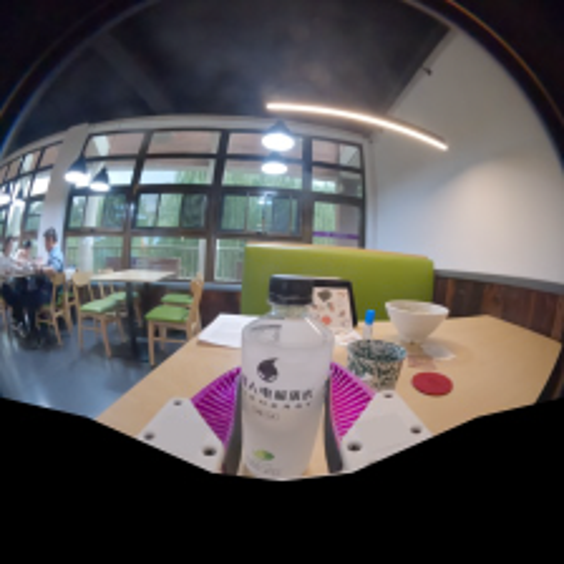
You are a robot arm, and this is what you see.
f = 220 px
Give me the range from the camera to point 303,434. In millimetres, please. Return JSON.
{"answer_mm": 110}
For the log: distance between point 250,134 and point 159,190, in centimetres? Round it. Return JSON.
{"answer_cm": 162}
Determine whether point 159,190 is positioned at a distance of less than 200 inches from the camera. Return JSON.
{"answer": true}
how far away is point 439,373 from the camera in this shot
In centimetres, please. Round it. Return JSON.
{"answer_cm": 33}
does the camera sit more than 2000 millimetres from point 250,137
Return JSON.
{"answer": true}
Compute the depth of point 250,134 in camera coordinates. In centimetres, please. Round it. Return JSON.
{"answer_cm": 285}
